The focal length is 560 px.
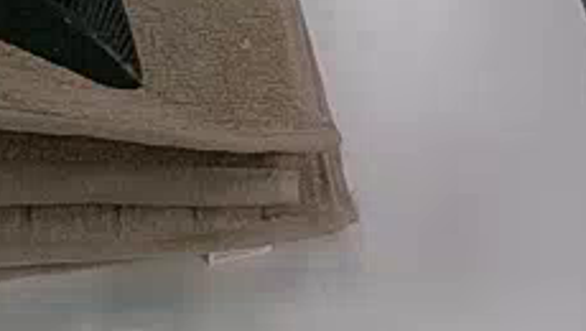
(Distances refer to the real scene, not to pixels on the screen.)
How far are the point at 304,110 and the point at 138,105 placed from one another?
2.77 inches

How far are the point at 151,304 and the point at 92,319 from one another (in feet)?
0.07

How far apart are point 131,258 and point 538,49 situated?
0.886ft

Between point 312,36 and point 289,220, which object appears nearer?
point 289,220

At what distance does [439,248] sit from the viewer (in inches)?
10.32

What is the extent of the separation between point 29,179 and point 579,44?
0.33 m

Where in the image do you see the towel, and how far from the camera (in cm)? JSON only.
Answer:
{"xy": [200, 59], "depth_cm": 24.9}

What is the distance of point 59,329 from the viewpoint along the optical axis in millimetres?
206

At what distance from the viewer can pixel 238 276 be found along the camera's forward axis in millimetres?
231

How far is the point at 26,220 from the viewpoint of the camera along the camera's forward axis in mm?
206

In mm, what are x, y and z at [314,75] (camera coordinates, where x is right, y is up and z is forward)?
(11, 43, 269)

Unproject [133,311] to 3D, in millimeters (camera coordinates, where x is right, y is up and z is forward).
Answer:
(-60, -56, 215)

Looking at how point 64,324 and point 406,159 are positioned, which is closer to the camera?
point 64,324

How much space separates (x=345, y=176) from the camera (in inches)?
10.36

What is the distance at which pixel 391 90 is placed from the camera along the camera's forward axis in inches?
11.49

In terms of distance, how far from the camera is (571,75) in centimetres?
33.7

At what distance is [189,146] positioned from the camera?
0.21 meters

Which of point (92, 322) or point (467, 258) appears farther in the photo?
point (467, 258)
